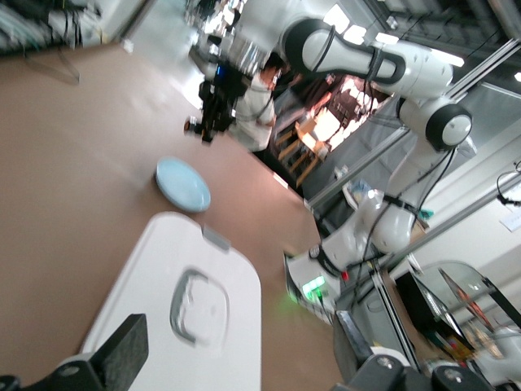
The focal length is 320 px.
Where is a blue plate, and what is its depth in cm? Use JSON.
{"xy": [180, 182], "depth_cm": 90.8}
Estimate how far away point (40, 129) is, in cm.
67.8
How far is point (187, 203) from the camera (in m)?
0.870
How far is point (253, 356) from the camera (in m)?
0.477
